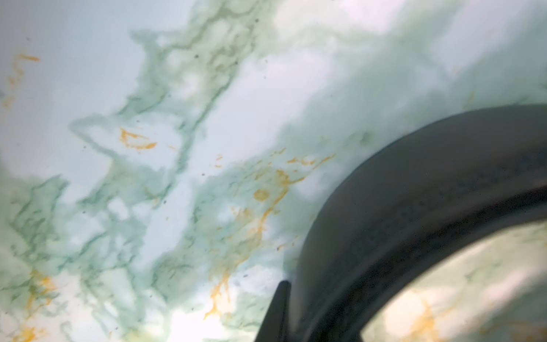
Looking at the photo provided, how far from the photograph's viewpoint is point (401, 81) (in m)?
0.07

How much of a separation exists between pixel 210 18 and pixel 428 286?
0.366 ft

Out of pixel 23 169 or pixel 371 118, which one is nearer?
pixel 371 118

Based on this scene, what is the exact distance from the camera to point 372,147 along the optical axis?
73mm

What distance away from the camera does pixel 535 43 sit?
0.06 m

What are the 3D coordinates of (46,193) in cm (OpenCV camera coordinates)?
(-8.3, 0.7, 10.4)

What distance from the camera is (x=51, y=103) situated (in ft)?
0.29

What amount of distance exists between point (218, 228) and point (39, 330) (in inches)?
4.37

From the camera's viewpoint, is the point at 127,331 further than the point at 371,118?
Yes

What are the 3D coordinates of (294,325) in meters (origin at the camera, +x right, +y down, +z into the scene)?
(0.006, 0.037, 0.066)

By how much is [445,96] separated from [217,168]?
7.3 cm

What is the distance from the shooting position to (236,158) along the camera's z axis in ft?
0.27

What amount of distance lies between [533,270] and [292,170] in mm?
91

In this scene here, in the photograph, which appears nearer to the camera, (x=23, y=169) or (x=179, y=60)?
(x=179, y=60)

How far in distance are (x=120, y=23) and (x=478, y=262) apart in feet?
0.45

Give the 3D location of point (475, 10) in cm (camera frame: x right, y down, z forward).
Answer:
(5.2, -3.8, 5.5)

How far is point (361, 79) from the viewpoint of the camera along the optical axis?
0.219ft

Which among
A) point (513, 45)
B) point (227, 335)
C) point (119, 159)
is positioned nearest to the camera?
point (513, 45)

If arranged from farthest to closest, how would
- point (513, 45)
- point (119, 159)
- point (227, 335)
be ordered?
1. point (227, 335)
2. point (119, 159)
3. point (513, 45)

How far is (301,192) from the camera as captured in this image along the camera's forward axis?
8.4cm

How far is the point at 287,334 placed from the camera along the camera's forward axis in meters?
0.07

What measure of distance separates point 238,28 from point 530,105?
83mm

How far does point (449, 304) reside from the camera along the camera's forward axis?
0.09 metres
